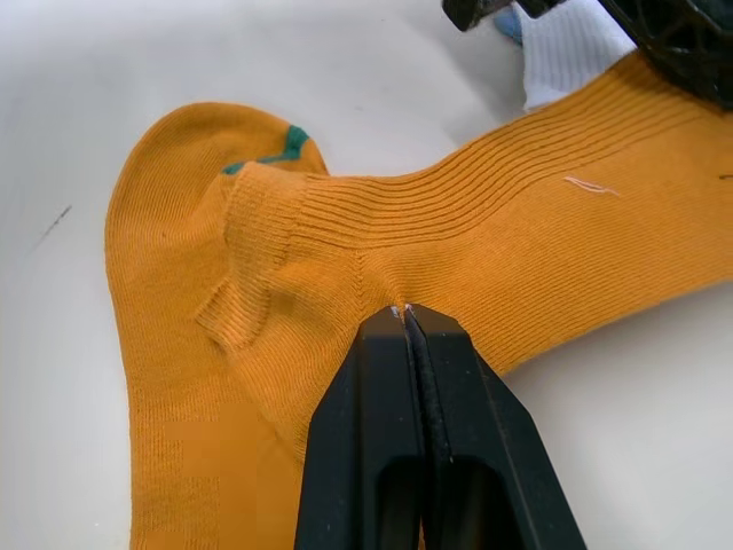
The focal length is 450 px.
> depth from camera for the spot at pixel (449, 391)
No need to be exact.
~65 millimeters.
> Can you tell if the spot at pixel (513, 453) is closer to the camera than the spot at pixel (206, 480)? True or false?
True.
> Is the spot at pixel (711, 237) nearer to the point the photo was taken from than the spot at pixel (408, 366)? True or false?
False.
> Guess how far the spot at pixel (235, 423) is from the lens. No need to be exact.
~107 millimeters.
> distance camera the spot at pixel (336, 290)
No need to be exact.
~108 millimeters.
> How far does the spot at pixel (206, 480) sit from the spot at pixel (513, 453)? No need to be exact.
~73 millimeters.
